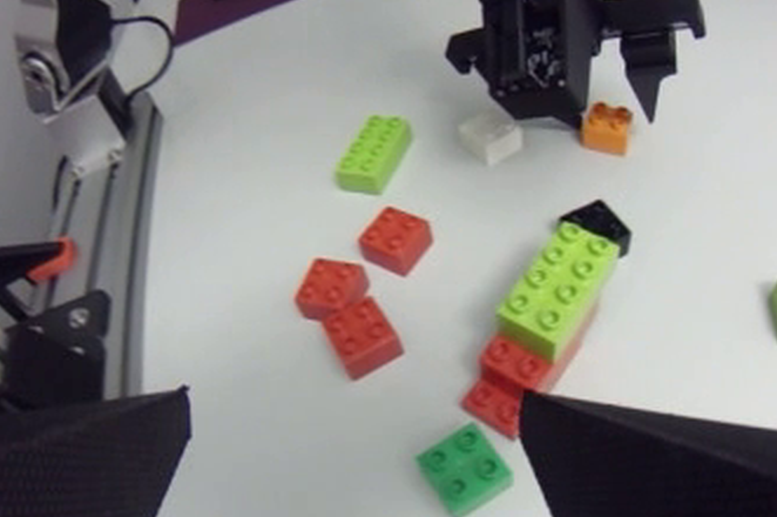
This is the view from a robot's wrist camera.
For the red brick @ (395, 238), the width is 3 cm.
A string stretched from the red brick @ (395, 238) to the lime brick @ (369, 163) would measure 7 cm.
